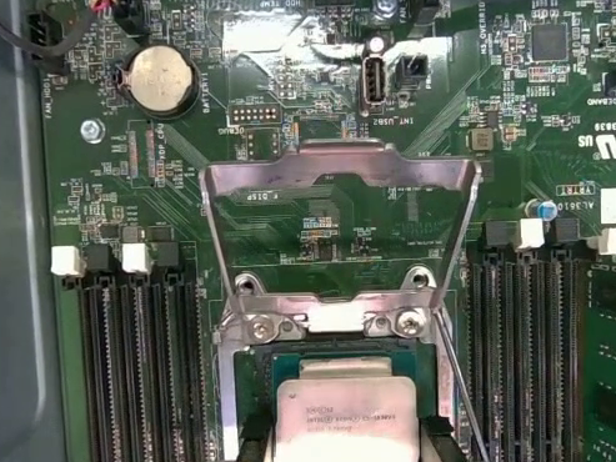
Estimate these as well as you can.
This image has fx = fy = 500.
### Estimate the chip seen at 550,38's real width, not how big it looks in the image.
1.1 cm

### what is distance of the chip seen at 550,38 to the camera
[a] 15.6 cm
[b] 7.3 cm
[c] 3.4 cm
[d] 1.6 cm
a

